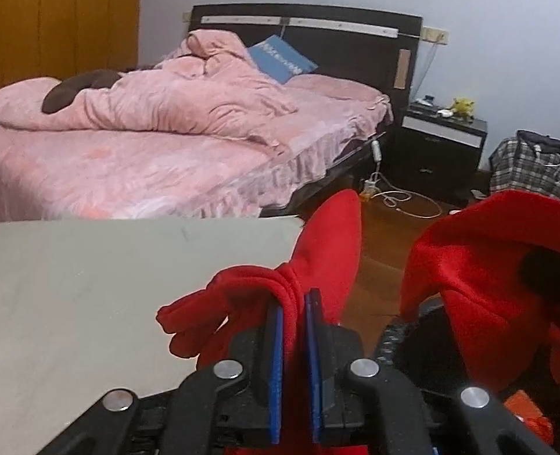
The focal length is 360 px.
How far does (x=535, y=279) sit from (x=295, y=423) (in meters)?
0.113

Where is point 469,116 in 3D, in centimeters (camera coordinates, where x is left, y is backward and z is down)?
(-112.2, -182.0, -64.7)

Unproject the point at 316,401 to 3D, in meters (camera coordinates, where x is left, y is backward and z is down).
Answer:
(-0.008, -0.074, 0.040)

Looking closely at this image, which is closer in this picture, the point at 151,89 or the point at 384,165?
the point at 151,89

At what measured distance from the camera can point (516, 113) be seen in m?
1.746

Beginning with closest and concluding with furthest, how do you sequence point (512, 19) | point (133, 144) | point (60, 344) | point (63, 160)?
point (60, 344), point (63, 160), point (133, 144), point (512, 19)

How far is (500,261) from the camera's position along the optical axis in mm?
139

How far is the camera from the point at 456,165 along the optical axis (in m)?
1.758

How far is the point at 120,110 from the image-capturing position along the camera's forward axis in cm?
110.0

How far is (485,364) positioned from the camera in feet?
0.442

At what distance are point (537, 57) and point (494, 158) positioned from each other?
2.355 ft

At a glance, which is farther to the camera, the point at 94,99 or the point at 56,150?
the point at 94,99

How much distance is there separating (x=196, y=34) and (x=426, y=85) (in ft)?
4.667

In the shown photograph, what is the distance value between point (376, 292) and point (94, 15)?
10.999ft

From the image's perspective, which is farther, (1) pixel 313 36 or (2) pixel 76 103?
(1) pixel 313 36

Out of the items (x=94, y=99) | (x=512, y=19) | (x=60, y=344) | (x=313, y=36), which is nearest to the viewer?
(x=60, y=344)

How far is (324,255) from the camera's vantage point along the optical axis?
142 mm

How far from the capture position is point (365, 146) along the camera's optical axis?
1.698 metres

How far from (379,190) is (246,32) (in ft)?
5.266

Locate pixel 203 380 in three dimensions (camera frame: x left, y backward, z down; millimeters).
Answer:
(18, -77, 36)

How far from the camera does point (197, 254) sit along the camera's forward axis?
0.505 m

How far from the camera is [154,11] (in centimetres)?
289.2
